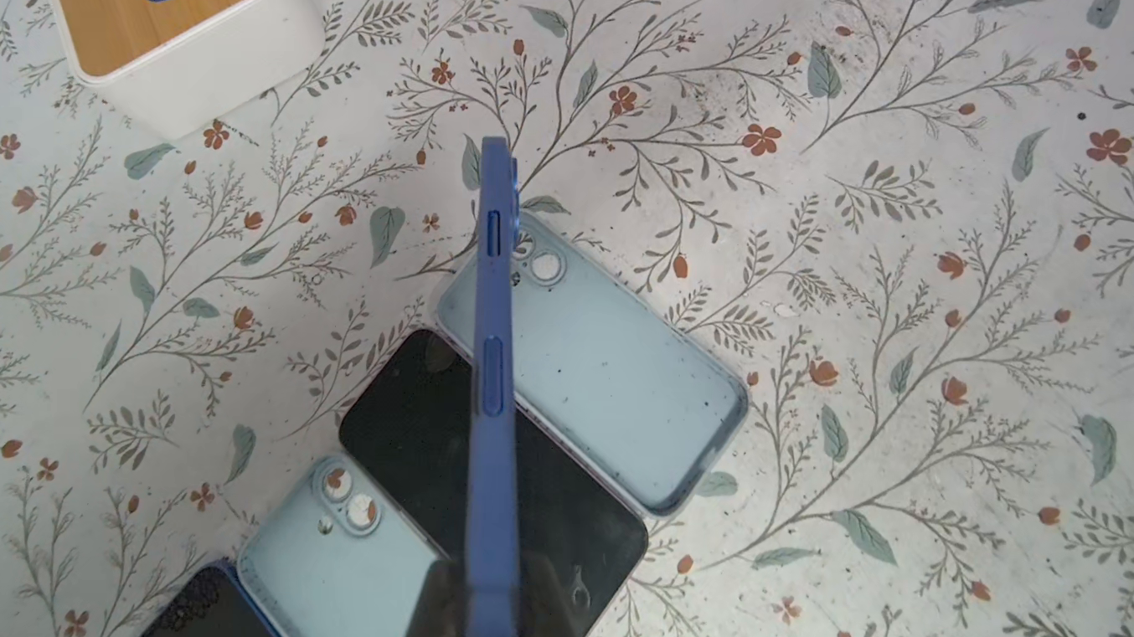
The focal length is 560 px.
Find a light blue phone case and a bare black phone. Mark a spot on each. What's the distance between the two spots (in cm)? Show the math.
Light blue phone case: pixel (628, 392), depth ≈ 27.7 cm
Bare black phone: pixel (404, 427), depth ≈ 27.8 cm
Gap across the image ≈ 11.1 cm
Depth gap = 27.8 - 27.7 = 0.1 cm
Total distance = sqrt(gap across the image^2 + depth gap^2) = sqrt(11.1^2 + 0.1^2) = 11.1 cm
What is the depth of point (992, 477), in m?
0.25
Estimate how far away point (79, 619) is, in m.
0.28
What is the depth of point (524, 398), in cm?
27.9
